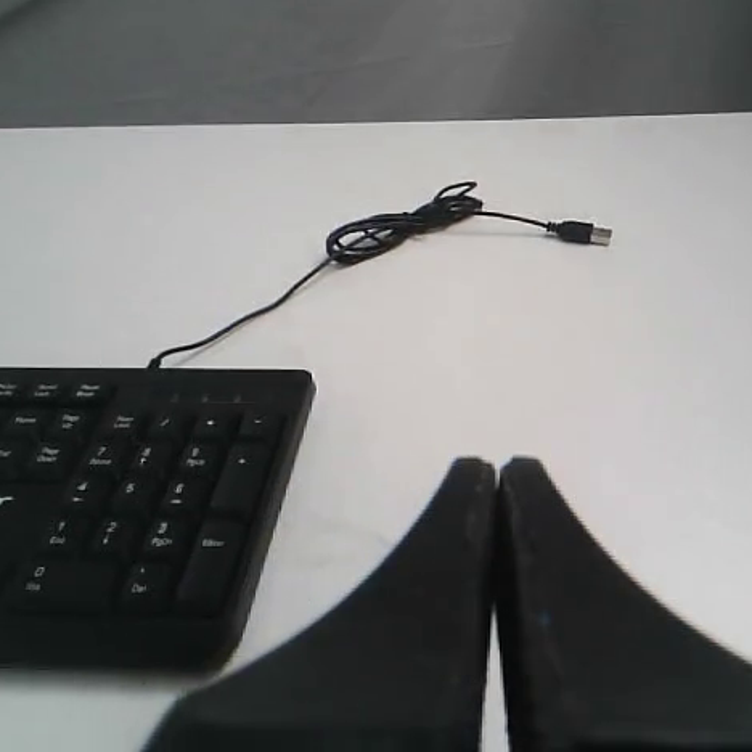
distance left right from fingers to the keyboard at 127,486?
14.1 cm left
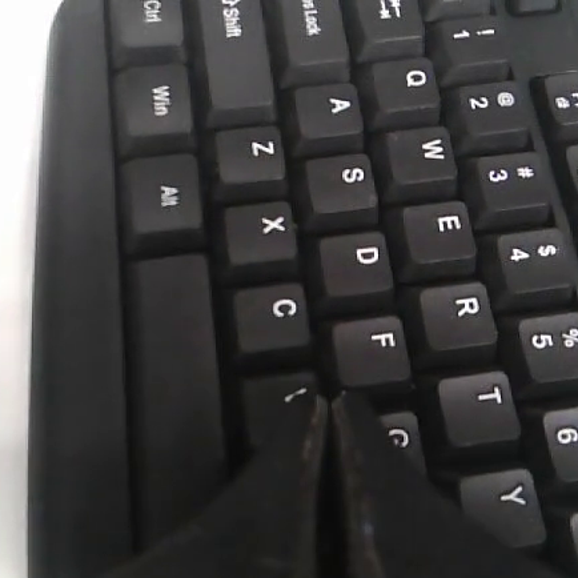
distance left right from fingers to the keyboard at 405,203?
1.8 cm right
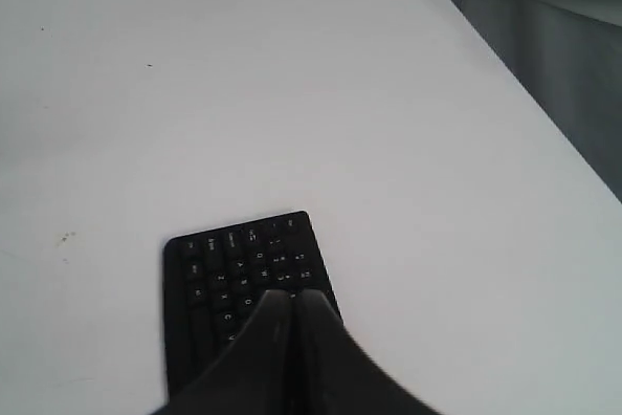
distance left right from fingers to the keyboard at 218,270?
5.9 cm left
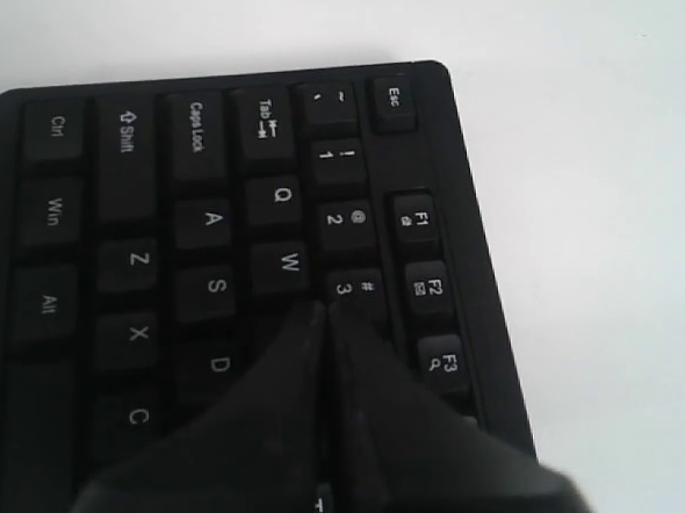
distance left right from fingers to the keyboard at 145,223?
4.6 cm left
